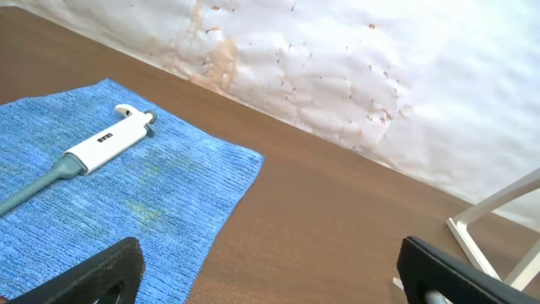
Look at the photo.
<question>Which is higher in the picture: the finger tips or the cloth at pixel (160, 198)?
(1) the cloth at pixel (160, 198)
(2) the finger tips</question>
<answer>1</answer>
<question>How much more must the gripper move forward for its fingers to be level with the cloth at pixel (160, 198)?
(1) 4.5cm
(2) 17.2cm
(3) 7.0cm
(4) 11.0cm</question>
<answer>2</answer>
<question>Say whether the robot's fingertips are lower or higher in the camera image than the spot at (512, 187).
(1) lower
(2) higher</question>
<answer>1</answer>
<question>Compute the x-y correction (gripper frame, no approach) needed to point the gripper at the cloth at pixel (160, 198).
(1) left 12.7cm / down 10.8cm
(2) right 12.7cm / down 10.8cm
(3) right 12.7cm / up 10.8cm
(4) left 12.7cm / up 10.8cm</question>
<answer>1</answer>
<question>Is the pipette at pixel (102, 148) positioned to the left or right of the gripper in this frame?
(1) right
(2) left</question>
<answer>2</answer>
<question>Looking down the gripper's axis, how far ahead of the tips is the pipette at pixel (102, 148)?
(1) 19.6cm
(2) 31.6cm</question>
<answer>1</answer>
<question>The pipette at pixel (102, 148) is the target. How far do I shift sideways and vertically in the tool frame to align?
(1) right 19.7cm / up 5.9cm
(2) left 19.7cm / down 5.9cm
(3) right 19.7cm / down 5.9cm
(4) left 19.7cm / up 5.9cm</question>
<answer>2</answer>
